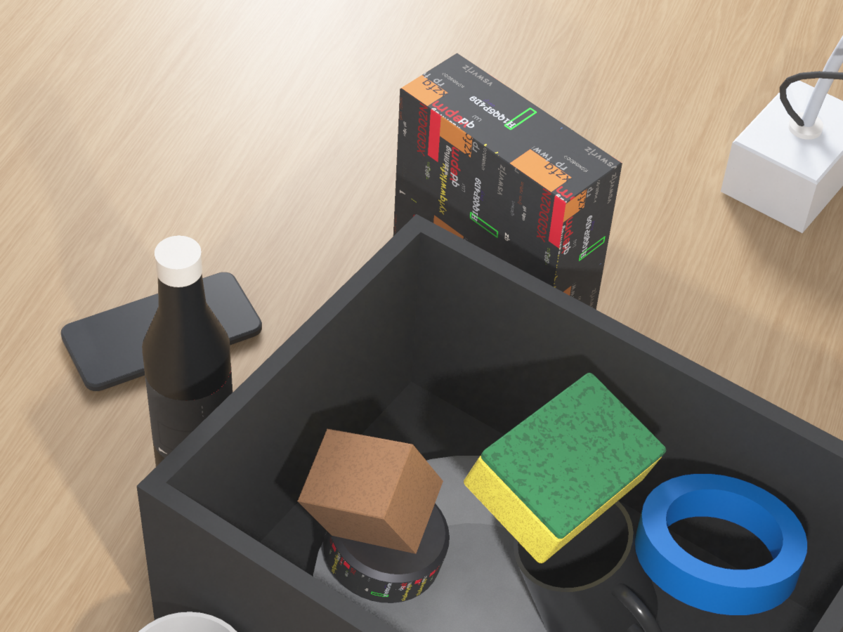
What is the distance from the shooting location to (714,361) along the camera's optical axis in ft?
4.560

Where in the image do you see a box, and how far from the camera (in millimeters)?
(504, 177), 1258 millimeters

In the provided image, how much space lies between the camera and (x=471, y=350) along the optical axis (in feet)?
4.218

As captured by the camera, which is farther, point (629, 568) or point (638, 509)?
point (638, 509)

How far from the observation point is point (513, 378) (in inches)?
50.23

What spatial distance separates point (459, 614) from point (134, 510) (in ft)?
0.823

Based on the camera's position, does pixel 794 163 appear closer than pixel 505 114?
No

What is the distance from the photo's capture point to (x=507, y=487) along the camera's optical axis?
1.089m

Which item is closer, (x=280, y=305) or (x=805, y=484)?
(x=805, y=484)

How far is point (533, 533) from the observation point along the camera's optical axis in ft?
3.577

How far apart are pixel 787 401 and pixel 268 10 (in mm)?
635

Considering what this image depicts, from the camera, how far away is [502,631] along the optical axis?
1208 mm

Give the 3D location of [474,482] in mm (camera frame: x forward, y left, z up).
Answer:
(1109, -34, -106)

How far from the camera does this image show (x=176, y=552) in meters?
1.103

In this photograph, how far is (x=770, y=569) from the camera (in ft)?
3.579

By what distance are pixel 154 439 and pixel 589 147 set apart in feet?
1.240

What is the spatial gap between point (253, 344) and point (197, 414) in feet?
0.596

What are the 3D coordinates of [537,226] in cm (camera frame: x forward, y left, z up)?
(126.1, -8.4, 6.5)
